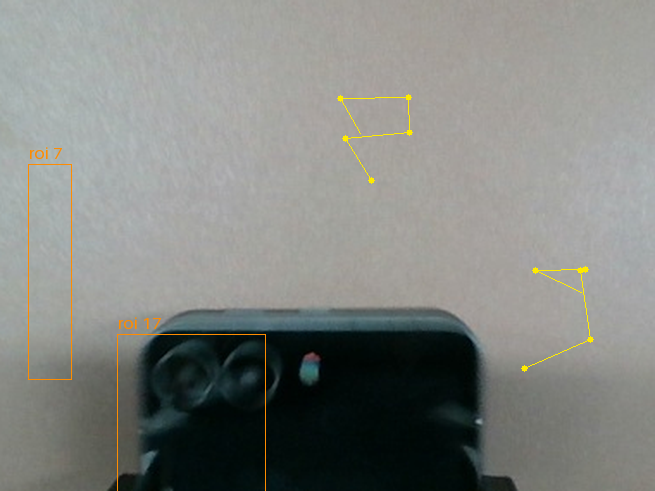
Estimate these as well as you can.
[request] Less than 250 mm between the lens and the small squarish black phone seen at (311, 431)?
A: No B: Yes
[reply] B
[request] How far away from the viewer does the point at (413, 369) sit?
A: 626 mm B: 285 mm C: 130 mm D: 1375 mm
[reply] C
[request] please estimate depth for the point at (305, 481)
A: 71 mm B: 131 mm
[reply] B
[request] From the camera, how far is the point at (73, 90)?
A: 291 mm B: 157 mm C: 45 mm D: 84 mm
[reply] B
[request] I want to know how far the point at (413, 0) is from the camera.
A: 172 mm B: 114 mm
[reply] A
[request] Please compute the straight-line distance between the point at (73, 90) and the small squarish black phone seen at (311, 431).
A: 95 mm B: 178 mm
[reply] A
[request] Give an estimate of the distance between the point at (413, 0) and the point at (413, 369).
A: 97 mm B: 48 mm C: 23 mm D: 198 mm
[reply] A
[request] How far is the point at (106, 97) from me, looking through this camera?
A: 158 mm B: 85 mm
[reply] A
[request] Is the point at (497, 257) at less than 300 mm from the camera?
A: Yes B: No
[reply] A
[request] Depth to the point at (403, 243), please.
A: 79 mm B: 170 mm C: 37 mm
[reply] B
